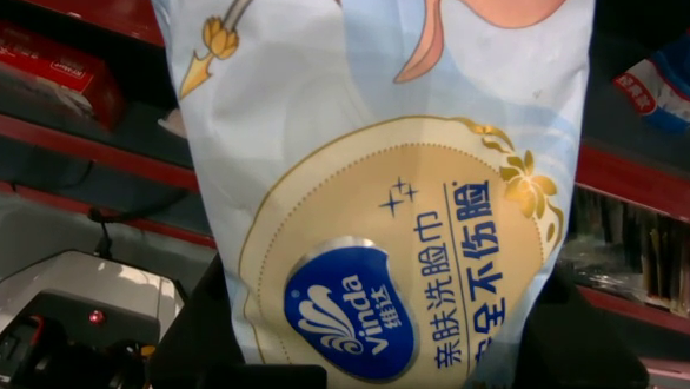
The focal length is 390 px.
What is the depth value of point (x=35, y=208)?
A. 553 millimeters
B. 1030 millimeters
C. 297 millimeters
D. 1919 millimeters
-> B. 1030 millimeters
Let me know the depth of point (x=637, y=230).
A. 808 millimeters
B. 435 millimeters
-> A. 808 millimeters
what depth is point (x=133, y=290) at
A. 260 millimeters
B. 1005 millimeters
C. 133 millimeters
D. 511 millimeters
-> B. 1005 millimeters
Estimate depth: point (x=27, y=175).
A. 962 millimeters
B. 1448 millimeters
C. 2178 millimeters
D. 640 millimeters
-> A. 962 millimeters
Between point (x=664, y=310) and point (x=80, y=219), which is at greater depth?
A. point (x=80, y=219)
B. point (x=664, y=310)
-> A. point (x=80, y=219)
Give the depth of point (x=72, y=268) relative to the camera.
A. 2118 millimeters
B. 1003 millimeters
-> B. 1003 millimeters
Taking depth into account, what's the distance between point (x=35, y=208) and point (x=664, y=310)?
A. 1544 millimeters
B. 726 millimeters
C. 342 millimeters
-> A. 1544 millimeters
